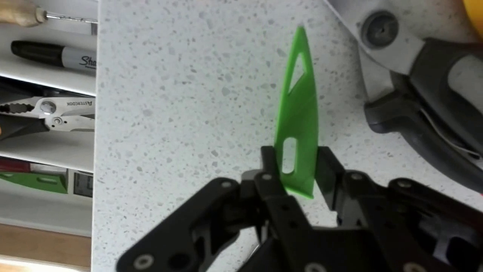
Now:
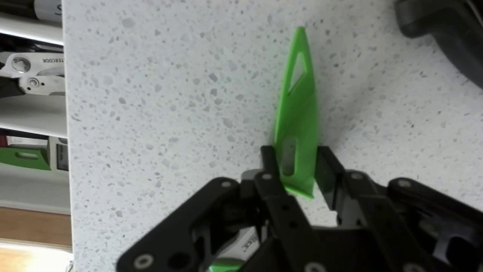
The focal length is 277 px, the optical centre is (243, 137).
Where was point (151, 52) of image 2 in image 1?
[165, 134]
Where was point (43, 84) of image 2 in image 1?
[65, 122]
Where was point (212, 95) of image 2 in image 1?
[213, 166]
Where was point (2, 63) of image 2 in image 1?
[32, 106]
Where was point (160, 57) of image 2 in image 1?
[172, 138]
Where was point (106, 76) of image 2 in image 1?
[127, 151]
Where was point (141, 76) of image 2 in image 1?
[156, 151]
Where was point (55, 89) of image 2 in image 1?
[76, 126]
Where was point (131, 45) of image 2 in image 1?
[148, 129]
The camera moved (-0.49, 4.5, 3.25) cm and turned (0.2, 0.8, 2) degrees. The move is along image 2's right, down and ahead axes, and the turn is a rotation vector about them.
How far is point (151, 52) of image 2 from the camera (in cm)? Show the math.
Same point in image 1: (165, 134)
Lens distortion: small
Corrected for the turn = (165, 134) rotated by (-0.2, -0.8, -2) degrees = (161, 138)
Disparity in y = 138 − 52 = 86 px
Pixels from centre = 138 − 137 = 1 px
Depth = (focal length × move down − pixels from centre × move ahead) ÷ disparity = (277 × 4.5 − 1 × 3.25) ÷ 86 = (1246.5 − 3.25) ÷ 86 = 1243.25 ÷ 86 = 14.5 cm
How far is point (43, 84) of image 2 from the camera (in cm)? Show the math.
Same point in image 1: (65, 122)
Lens distortion: small
Corrected for the turn = (65, 122) rotated by (-0.2, -0.8, -2) degrees = (59, 129)
Disparity in y = 129 − 84 = 45 px
Pixels from centre = 129 − 137 = -8 px
Depth = (focal length × move down − pixels from centre × move ahead) ÷ disparity = (277 × 4.5 − (-8) × 3.25) ÷ 45 = (1246.5 − (-26)) ÷ 45 = 1272.5 ÷ 45 = 28.3 cm
